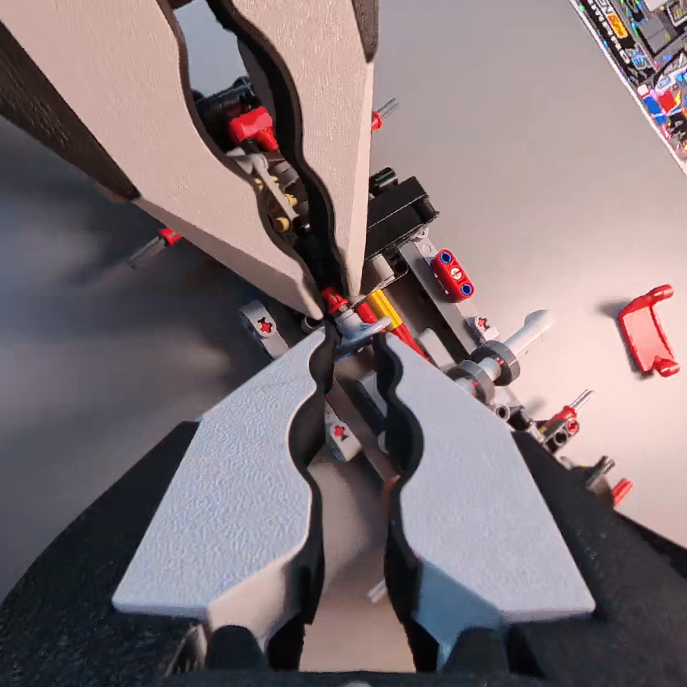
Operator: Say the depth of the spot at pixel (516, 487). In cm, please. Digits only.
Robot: 7.9
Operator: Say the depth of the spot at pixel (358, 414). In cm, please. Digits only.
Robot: 19.2
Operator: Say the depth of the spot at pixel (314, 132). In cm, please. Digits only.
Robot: 11.8
